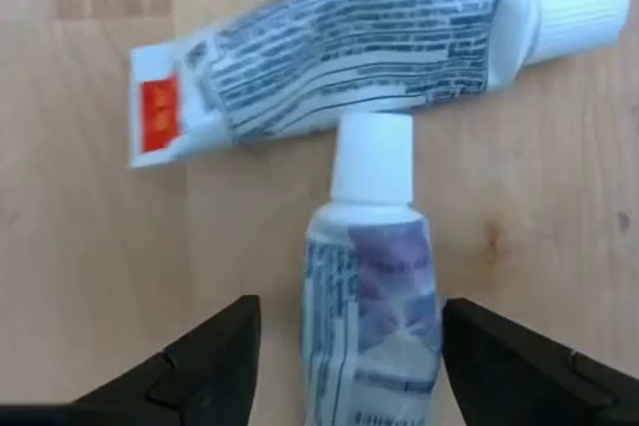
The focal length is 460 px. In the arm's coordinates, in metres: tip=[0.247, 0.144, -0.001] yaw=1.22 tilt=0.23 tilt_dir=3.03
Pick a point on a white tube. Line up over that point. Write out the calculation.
White tube: pixel (356, 44)
Going straight down, the gripper lands at: (348, 312)
Gap right in the image ≈ 0.000 m
Gap up in the image ≈ 0.058 m
Image right, in the arm's axes = (cos(yaw), sin(yaw)) = (cos(1.22), sin(1.22)) = (0.344, 0.939)
Image up, in the arm's axes = (-sin(yaw), cos(yaw)) = (-0.939, 0.344)
Move = gap right · image right + gap up · image up = 0.000 · (0.344, 0.939) + 0.058 · (-0.939, 0.344) = (-0.054, 0.020) m
New position = tip + move = (0.247, 0.144) + (-0.054, 0.020) = (0.193, 0.164) m
Distance to move = √((-0.054)² + 0.020²) = 0.058 m
Lined up before the move (within 0.02 m)? 0.058 ≥ 0.02, so no
